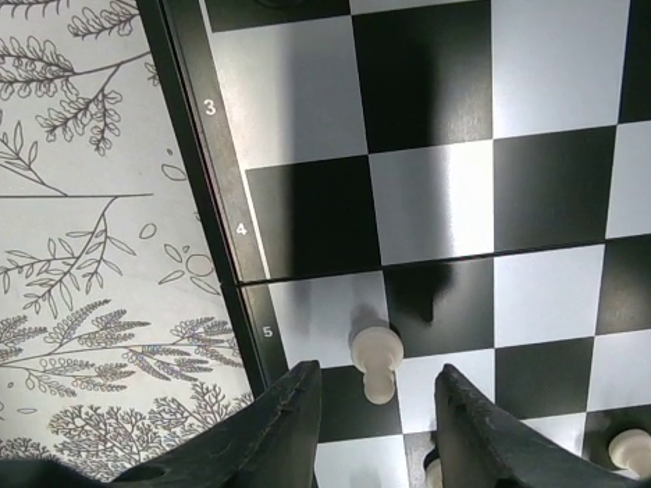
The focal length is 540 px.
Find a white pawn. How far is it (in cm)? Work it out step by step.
Pixel: (376, 348)
Opposite edges: (376, 327), (376, 403)
Size in the image = 403 - 327 = 76 px
Physical size ≈ 2.2 cm
Distance from the camera = focal length * physical size / size in the image = 540 * 2.2 / 76 = 15.6 cm
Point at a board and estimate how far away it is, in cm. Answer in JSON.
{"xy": [545, 170], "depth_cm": 14.1}
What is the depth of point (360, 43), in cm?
12.4
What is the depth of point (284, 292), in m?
0.16
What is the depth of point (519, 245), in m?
0.15
